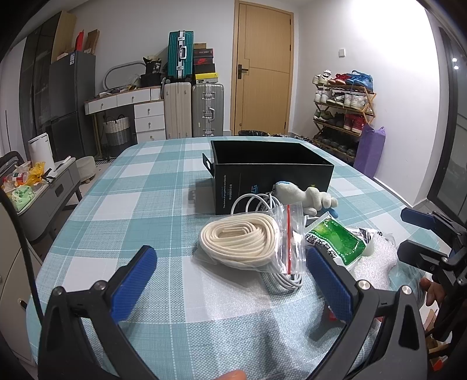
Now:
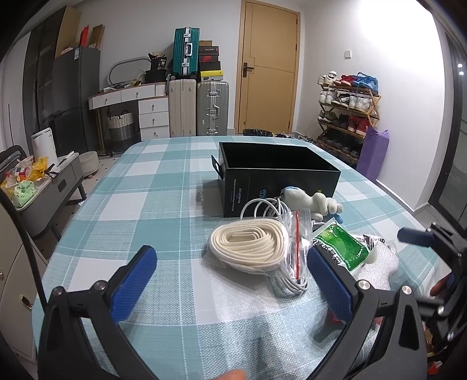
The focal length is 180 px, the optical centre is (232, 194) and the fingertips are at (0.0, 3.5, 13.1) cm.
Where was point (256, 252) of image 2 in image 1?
[247, 247]
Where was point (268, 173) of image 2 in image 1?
[259, 168]
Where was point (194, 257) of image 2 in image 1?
[185, 254]
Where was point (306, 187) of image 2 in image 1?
[299, 182]
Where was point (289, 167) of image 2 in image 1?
[281, 162]
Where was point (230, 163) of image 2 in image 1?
[220, 159]
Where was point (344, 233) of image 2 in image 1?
[339, 227]
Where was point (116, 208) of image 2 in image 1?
[110, 209]
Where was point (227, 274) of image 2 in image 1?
[217, 271]
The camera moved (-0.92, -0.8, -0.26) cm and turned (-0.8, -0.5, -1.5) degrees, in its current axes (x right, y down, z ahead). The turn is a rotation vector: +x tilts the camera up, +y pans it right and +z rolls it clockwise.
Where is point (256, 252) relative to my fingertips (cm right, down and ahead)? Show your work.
Match in image 1: (247, 247)
Lens distortion: small
With the camera's turn undone = (247, 247) rotated by (0.8, 0.5, 1.5) degrees = (247, 245)
Shift in x = 247 - 256 = -9 px, too small to triangulate
Depth by eye ≈ 15.7 cm
Right of the camera ≈ 2.2 cm
Down from the camera ≈ 5.2 cm
Offset = (right, down, depth) - fingertips = (2.2, 5.2, 15.7) - (0.0, 3.5, 13.1) = (2.2, 1.7, 2.6) cm
Between the fingers? no
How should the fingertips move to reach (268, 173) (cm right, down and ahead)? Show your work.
Match in image 1: (259, 168)
Lens distortion: small
With the camera's turn undone = (259, 168) rotated by (0.8, 0.5, 1.5) degrees = (261, 166)
Shift in x = 261 - 268 = -7 px, too small to triangulate
Depth by eye ≈ 22.0 cm
Right of the camera = (x - centre x) · depth / focal length = (268 - 232) · 22.0 / 180 = 4.4 cm
Down from the camera = (y - centre y) · depth / focal length = (173 - 194) · 22.0 / 180 = -2.6 cm
Offset = (right, down, depth) - fingertips = (4.4, -2.6, 22.0) - (0.0, 3.5, 13.1) = (4.4, -6.1, 8.9) cm
Between the fingers? no
